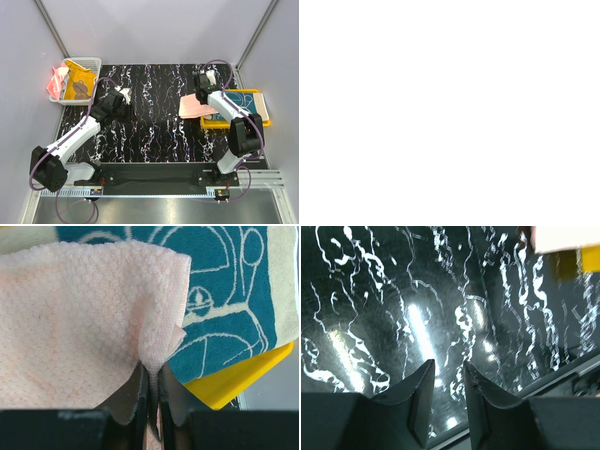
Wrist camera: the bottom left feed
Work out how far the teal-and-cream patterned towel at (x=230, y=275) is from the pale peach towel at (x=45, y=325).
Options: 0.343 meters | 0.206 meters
0.206 meters
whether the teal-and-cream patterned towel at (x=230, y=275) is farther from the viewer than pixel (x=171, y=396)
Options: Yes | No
Yes
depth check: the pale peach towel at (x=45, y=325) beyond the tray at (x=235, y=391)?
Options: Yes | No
No
